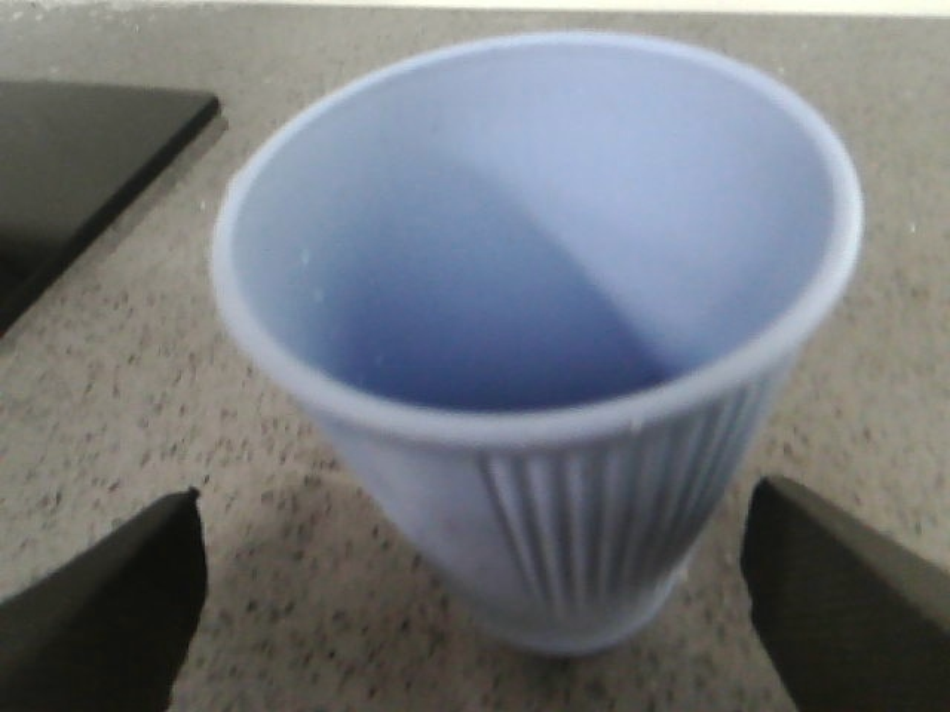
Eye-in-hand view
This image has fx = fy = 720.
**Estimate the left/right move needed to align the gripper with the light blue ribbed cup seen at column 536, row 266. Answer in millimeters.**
Right 11 mm.

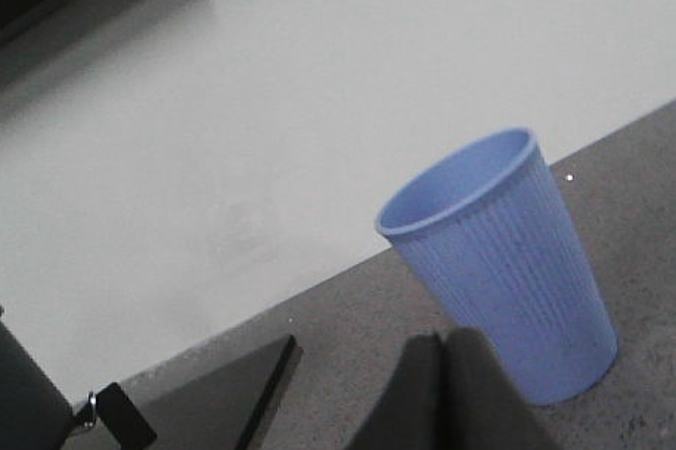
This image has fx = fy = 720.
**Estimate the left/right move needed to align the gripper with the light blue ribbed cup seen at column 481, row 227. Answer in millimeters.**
Right 16 mm.

